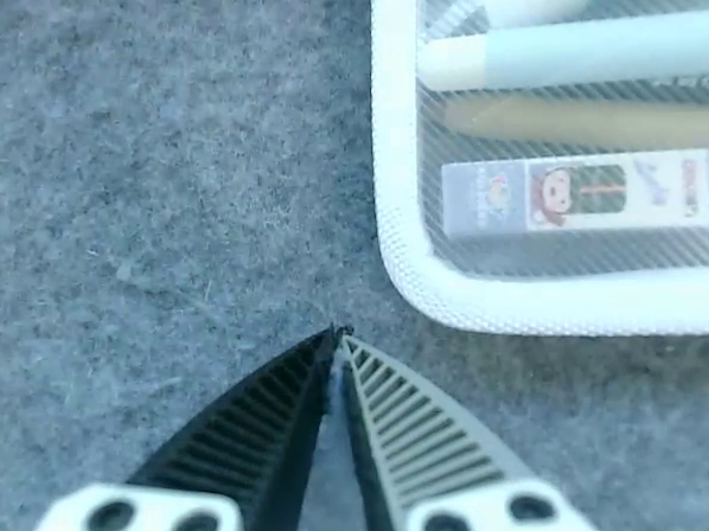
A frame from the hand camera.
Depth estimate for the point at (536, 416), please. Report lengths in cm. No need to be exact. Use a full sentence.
The estimated depth of the point at (536, 416) from the camera is 13 centimeters.
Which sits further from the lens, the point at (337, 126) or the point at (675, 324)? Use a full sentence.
Out of the point at (675, 324) and the point at (337, 126), the one further from the camera is the point at (337, 126).
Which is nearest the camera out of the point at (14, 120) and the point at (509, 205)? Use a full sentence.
In the depth comparison of the point at (14, 120) and the point at (509, 205), the closer one is the point at (509, 205).
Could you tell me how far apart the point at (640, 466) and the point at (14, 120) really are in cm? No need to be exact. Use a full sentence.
Going straight from the point at (640, 466) to the point at (14, 120) covers 20 centimeters.
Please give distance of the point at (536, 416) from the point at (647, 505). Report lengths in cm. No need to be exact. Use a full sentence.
The vector from the point at (536, 416) to the point at (647, 505) has a length of 3 centimeters.
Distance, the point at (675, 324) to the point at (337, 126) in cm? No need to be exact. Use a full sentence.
From the point at (675, 324) to the point at (337, 126) it is 10 centimeters.
